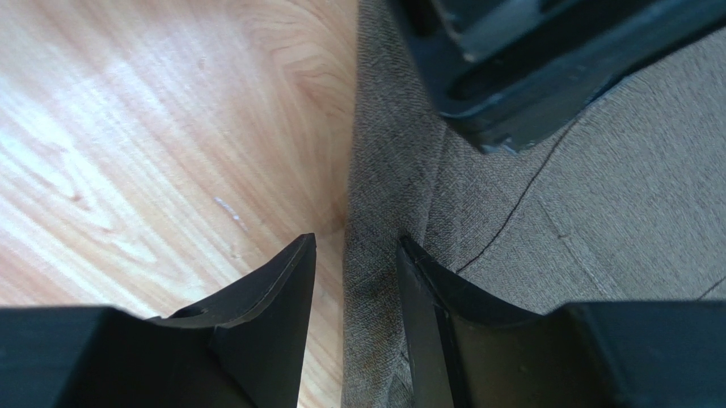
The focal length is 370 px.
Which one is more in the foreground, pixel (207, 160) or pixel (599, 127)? pixel (207, 160)
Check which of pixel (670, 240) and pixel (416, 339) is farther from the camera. pixel (670, 240)
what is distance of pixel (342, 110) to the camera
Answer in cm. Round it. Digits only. 14
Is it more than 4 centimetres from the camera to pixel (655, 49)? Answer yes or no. Yes.
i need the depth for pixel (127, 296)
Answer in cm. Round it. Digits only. 15
